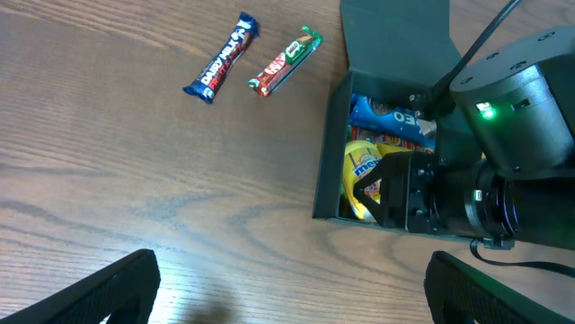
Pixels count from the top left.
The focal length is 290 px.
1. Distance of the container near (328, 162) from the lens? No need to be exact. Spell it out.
Thirty-eight centimetres.
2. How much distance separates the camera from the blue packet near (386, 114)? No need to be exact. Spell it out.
Thirty-nine centimetres.
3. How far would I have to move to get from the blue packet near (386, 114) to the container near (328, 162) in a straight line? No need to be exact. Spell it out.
Ten centimetres.
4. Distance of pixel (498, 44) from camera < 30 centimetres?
No.
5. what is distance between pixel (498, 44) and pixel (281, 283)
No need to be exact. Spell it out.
Fifty-five centimetres.
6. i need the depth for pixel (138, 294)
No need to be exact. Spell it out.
Eight centimetres.
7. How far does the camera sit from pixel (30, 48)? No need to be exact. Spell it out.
Thirty-six centimetres.
